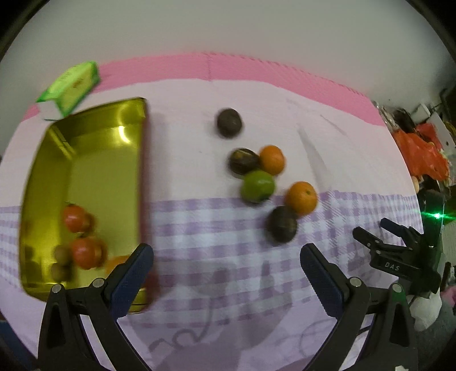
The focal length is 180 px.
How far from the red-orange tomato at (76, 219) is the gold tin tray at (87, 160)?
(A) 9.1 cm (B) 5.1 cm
A
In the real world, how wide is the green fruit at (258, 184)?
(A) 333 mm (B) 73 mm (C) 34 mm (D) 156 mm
C
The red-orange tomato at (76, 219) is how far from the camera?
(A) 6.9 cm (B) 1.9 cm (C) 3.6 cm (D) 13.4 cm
D
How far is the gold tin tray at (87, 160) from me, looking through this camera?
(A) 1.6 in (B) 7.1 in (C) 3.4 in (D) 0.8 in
B
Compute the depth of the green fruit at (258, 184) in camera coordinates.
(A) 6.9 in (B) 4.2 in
A
